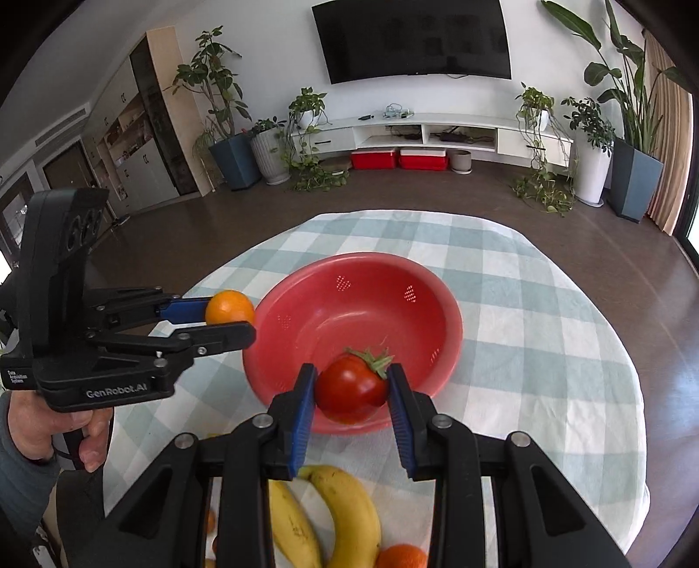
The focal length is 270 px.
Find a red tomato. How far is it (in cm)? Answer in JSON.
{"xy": [350, 393], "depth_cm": 10.0}
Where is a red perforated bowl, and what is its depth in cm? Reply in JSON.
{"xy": [358, 300], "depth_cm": 30.3}
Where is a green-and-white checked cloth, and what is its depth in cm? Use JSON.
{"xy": [545, 367], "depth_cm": 20.9}
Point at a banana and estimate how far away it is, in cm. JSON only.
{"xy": [358, 527], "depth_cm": 13.7}
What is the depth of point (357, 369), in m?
0.104
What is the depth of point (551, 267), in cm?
29.7
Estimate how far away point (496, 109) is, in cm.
131.8
